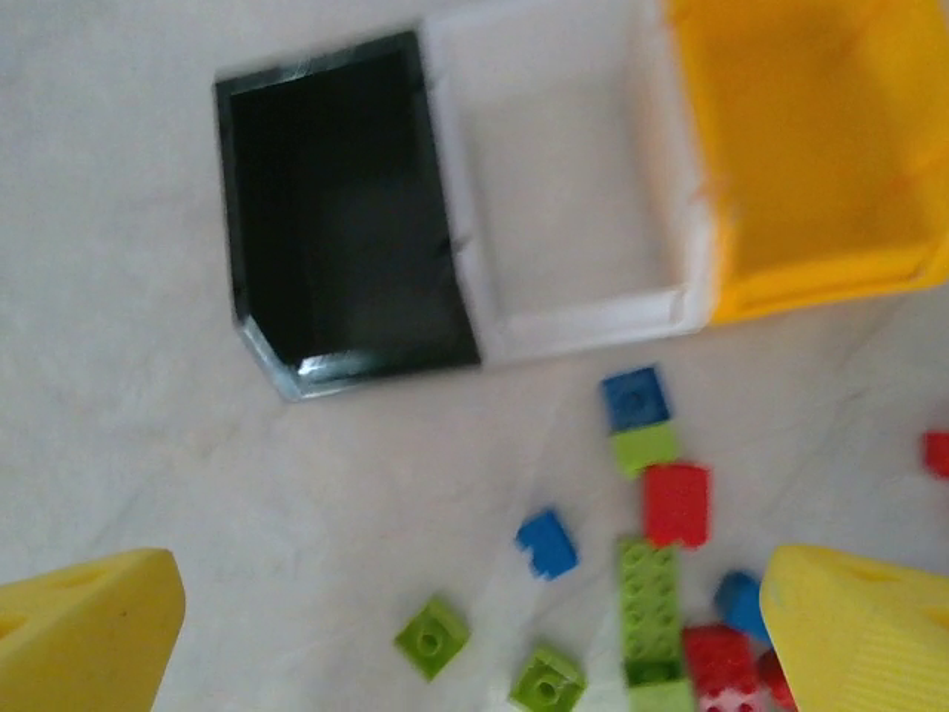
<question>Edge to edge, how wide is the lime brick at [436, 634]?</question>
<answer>0.036 metres</answer>
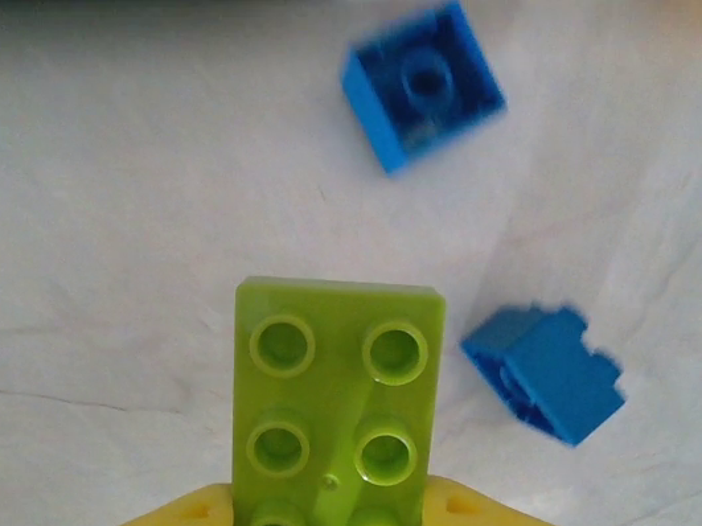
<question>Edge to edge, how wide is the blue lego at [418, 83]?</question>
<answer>0.035 metres</answer>
